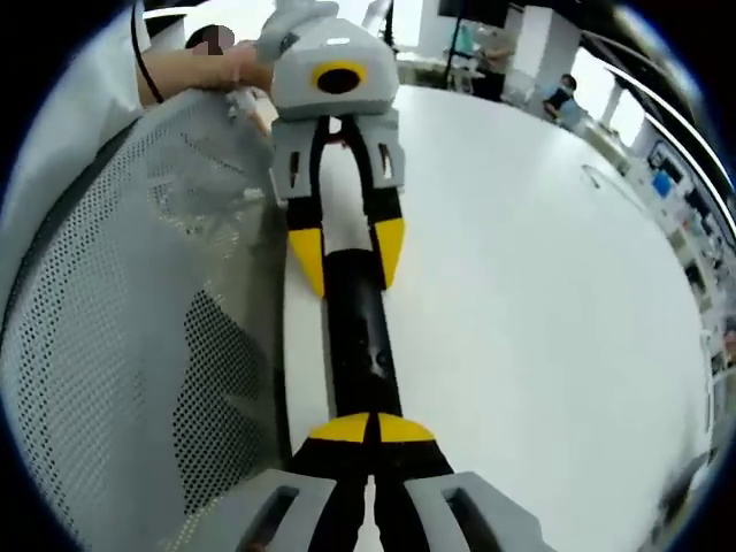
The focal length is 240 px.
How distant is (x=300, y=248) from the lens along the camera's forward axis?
154mm

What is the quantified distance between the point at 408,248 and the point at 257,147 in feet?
0.61

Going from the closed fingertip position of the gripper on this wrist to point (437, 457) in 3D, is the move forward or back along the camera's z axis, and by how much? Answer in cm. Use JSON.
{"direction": "back", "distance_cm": 6.3}

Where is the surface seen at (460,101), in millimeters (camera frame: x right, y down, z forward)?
(255, -546, 488)

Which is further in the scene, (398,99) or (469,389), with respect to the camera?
(398,99)

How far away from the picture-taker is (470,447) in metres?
0.13

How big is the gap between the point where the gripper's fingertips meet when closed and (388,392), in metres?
0.008

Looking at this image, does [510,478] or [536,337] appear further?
[536,337]

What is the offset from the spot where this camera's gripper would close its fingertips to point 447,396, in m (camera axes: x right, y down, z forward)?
(0.040, 0.010, 0.016)

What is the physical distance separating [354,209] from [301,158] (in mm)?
95

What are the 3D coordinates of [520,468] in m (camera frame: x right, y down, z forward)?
(0.105, 0.121, 0.114)

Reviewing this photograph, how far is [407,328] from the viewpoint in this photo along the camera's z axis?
0.17m

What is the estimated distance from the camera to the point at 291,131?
12.7cm

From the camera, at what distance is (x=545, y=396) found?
0.14 meters

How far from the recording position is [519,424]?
0.430ft

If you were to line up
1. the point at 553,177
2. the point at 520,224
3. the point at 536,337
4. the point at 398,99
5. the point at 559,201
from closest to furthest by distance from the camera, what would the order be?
1. the point at 536,337
2. the point at 520,224
3. the point at 559,201
4. the point at 553,177
5. the point at 398,99

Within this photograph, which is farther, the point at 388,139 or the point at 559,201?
the point at 559,201

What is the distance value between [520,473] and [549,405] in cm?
5.7

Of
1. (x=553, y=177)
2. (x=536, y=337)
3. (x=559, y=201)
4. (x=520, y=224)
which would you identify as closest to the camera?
(x=536, y=337)

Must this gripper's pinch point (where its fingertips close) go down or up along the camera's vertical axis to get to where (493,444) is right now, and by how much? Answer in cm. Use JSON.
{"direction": "down", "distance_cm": 4.4}

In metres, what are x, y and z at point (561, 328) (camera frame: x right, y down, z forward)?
(0.172, 0.029, 0.168)

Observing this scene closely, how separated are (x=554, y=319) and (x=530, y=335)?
0.04m

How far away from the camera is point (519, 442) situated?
4.90 inches

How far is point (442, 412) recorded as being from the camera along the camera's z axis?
139 mm

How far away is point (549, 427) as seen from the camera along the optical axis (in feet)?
0.42

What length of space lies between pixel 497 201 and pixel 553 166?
0.933 ft

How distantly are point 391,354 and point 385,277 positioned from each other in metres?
0.05
